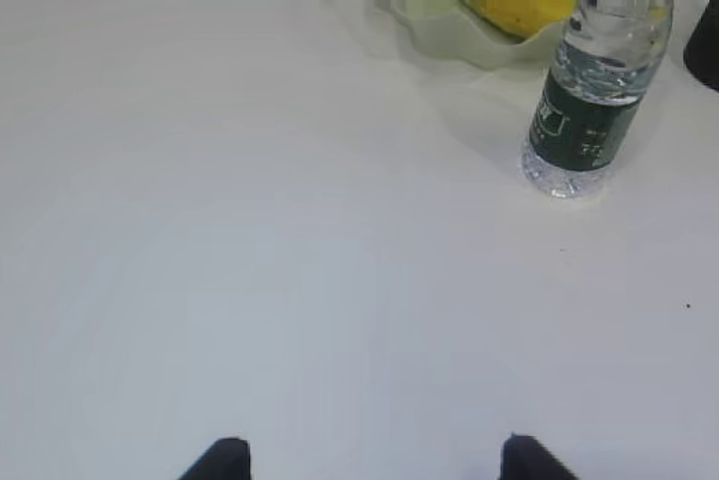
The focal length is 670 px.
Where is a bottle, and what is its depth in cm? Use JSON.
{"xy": [612, 48], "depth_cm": 37.8}
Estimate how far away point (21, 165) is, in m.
0.462
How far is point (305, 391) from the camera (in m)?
0.383
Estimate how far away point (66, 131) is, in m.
0.482
